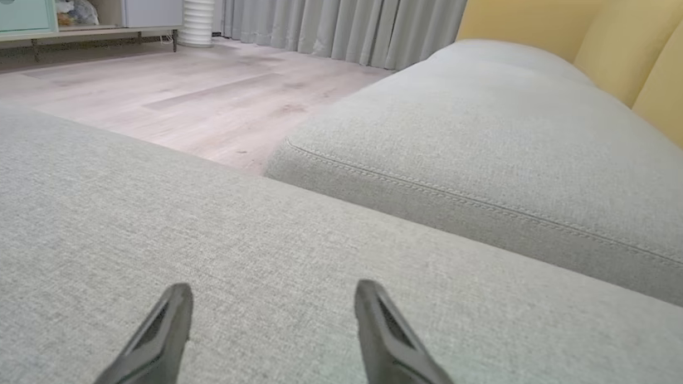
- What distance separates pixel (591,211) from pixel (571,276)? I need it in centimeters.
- 22.4 cm.
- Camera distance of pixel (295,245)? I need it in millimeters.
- 186 mm.
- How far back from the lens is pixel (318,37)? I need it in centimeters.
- 367.6 cm.
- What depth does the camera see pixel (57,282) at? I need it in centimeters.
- 12.6 cm.
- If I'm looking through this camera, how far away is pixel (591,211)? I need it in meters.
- 0.418 m.
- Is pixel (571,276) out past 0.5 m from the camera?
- No.
